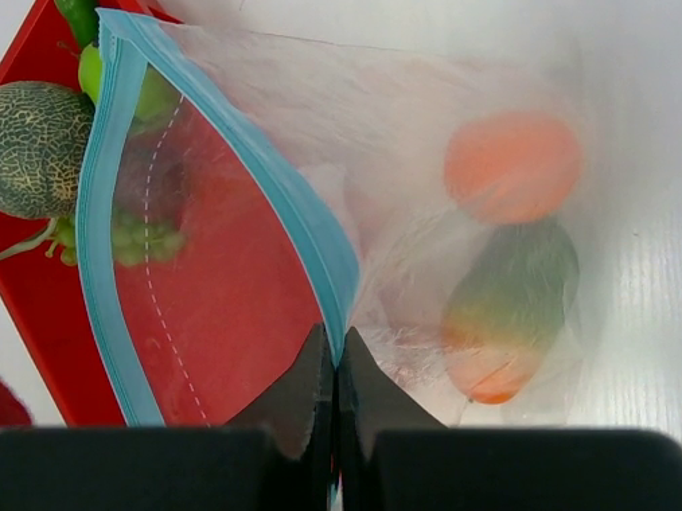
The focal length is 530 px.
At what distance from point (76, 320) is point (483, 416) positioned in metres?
0.392

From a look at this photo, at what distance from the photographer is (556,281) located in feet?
1.114

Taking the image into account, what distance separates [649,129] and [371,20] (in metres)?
0.204

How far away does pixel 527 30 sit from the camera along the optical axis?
343 millimetres

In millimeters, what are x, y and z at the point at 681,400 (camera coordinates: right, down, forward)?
(207, 88, 314)

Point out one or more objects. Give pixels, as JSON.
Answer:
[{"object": "zipper", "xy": [297, 203]}]

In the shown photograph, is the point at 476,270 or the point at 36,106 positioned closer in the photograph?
the point at 476,270

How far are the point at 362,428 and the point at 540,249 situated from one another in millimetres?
293

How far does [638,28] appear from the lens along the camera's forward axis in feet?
1.036

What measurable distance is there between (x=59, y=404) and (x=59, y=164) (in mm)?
209

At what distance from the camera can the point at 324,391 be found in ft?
0.318

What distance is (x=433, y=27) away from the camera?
371 millimetres

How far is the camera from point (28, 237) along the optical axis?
52.5cm

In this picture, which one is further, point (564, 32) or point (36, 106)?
point (36, 106)

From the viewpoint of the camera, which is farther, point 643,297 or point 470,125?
point 470,125

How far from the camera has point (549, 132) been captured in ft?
1.112

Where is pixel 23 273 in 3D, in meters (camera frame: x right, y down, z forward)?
(-0.307, 0.018, 0.505)

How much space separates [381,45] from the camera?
15.31 inches
